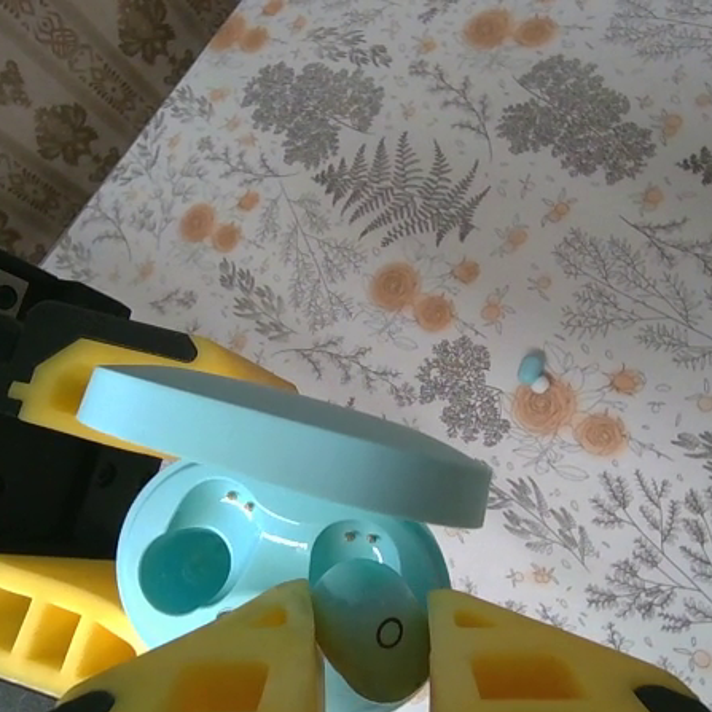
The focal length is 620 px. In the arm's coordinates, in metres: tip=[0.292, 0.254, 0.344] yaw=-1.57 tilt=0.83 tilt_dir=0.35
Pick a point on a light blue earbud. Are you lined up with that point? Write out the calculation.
Light blue earbud: pixel (384, 629)
Spot straight below the gripper: (372, 618)
Offset right in the picture ≈ 0.005 m
Offset up in the picture ≈ -0.001 m
Picture right, in the arm's axes = (cos(yaw), sin(yaw)) = (cos(-1.57), sin(-1.57)) = (0.001, -1.000)
Picture up, in the arm's axes = (-sin(yaw), cos(yaw)) = (1.000, 0.001)
Move = offset right × picture right + offset up × picture up = 0.005 × (0.001, -1.000) + (-0.001) × (1.000, 0.001) = (-0.001, -0.005) m
Target = tip + move = (0.292, 0.254) + (-0.001, -0.005) = (0.291, 0.249) m
Distance to move = √((-0.001)² + (-0.005)²) = 0.005 m
Lined up (within 0.02 m)? 0.005 < 0.02, so yes
